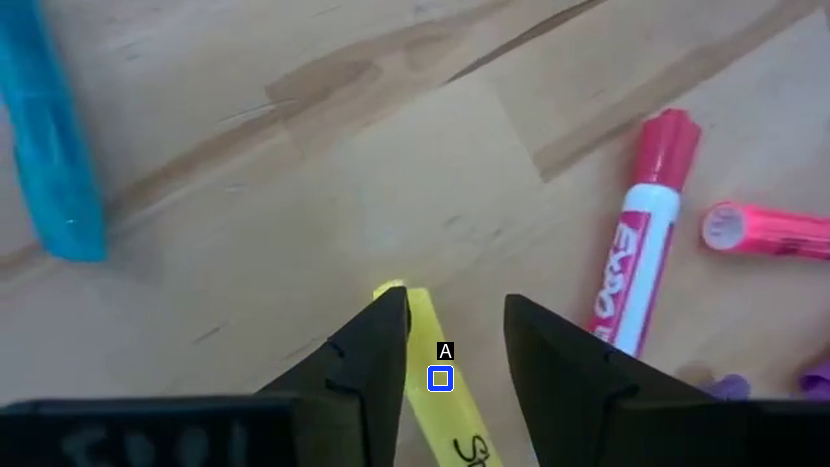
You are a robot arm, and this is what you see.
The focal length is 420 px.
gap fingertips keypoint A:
2.0 cm.
